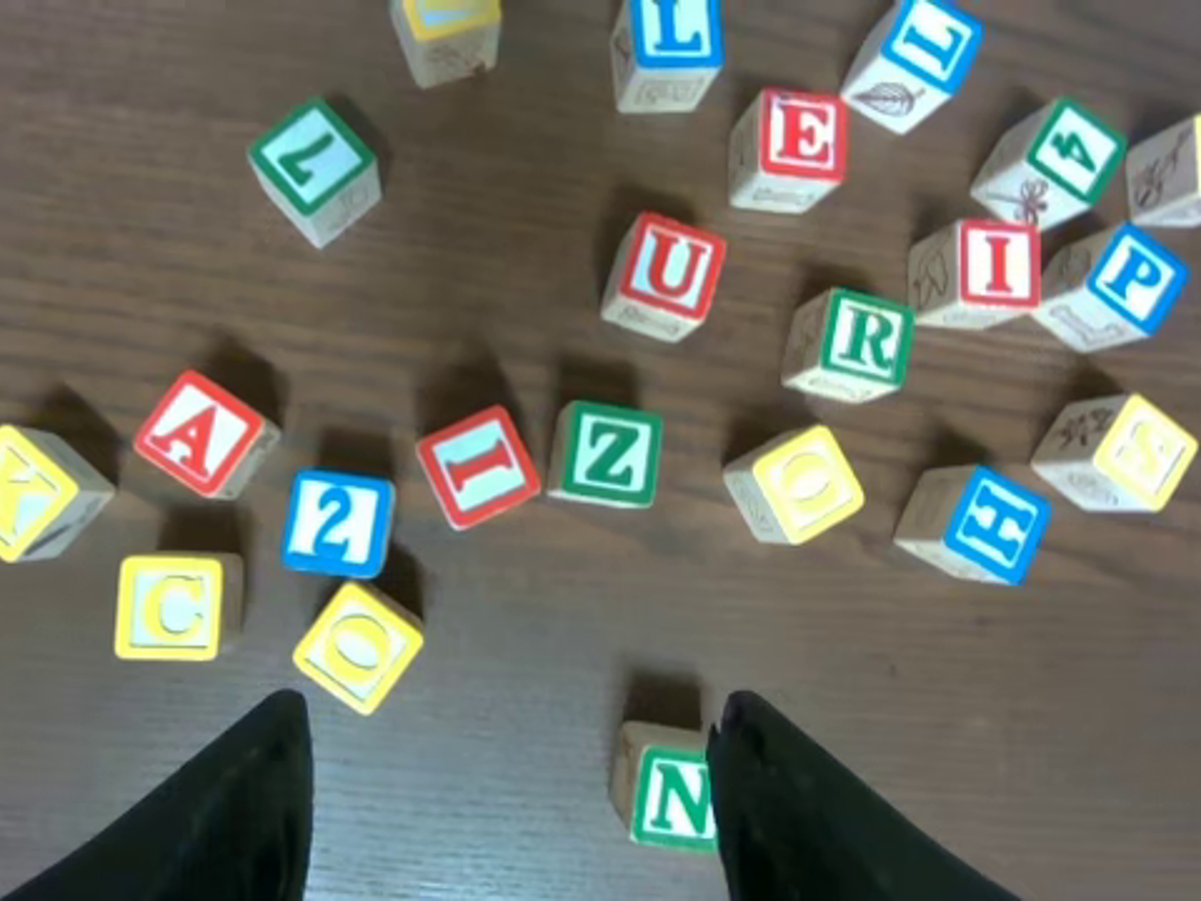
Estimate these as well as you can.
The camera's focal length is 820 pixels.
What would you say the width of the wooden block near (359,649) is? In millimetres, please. 30 mm
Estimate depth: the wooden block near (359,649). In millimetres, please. 245 mm
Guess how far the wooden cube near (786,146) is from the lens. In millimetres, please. 270 mm
